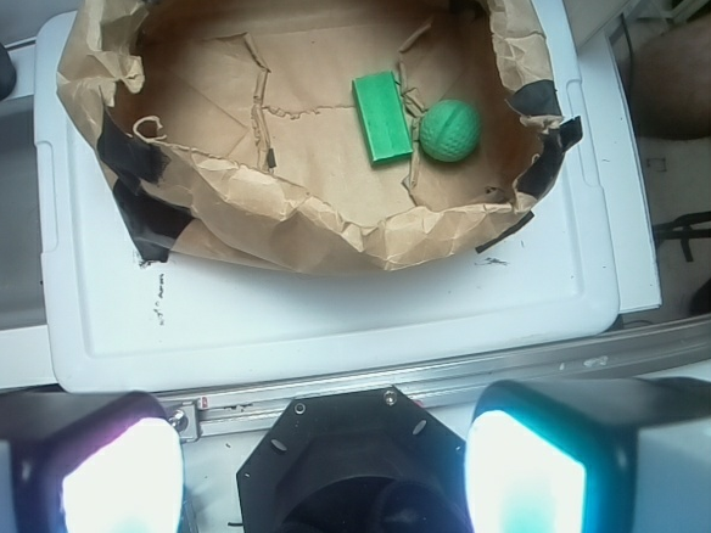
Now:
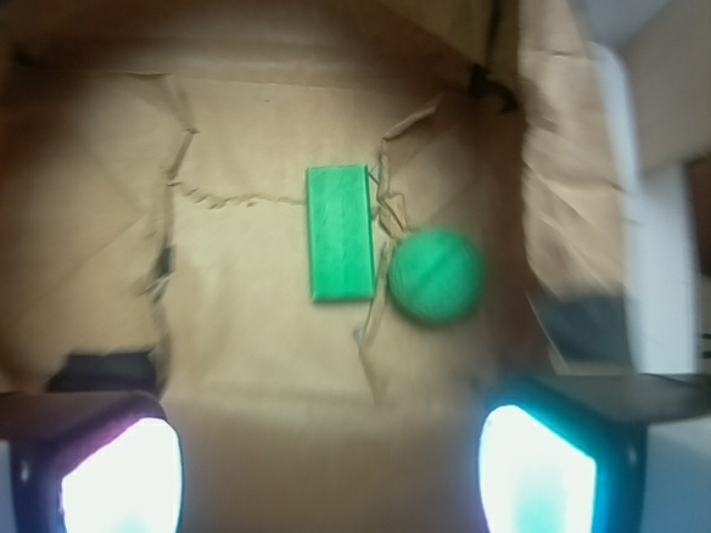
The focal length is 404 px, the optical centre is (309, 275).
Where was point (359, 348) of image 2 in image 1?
[408, 191]
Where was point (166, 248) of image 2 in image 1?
[269, 149]
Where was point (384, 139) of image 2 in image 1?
[399, 52]
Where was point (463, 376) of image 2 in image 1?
[479, 198]
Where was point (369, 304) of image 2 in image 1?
[409, 162]
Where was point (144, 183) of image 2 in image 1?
[243, 110]
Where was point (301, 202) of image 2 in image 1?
[351, 106]
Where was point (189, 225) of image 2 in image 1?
[280, 133]
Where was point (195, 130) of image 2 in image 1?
[268, 70]
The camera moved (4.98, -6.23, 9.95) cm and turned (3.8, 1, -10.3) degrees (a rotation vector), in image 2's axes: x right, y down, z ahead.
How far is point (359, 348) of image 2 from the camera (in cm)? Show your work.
Match in image 1: (408, 191)
Lens distortion: small
With the camera's turn undone = (408, 191) rotated by (-3.8, -1, 10.3) degrees = (410, 237)
Disparity in y = 237 − 348 = -111 px
Pixels from centre = 237 − 275 = -38 px
Depth = (focal length × move down − pixels from centre × move ahead) ÷ disparity = (404 × (-6.23) − (-38) × 9.95) ÷ (-111) = (-2516.92 − (-378.1)) ÷ (-111) = -2138.82 ÷ (-111) = 19.3 cm
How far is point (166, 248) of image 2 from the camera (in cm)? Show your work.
Match in image 1: (269, 149)
Lens distortion: small
With the camera's turn undone = (269, 149) rotated by (-3.8, -1, 10.3) degrees = (283, 172)
Disparity in x = 283 − 166 = 117 px
Pixels from centre = 283 − 309 = -26 px
Depth = (focal length × move right − pixels from centre × move ahead) ÷ disparity = (404 × 4.98 − (-26) × 9.95) ÷ 117 = (2011.92 − (-258.7)) ÷ 117 = 2270.62 ÷ 117 = 19.4 cm
